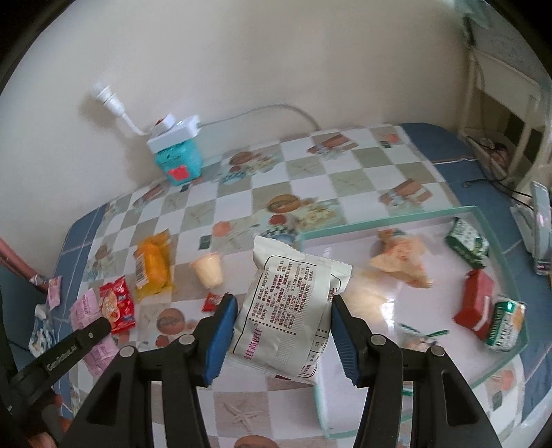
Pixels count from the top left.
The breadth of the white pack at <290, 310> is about five centimetres.
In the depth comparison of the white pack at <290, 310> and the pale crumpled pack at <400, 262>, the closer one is the white pack.
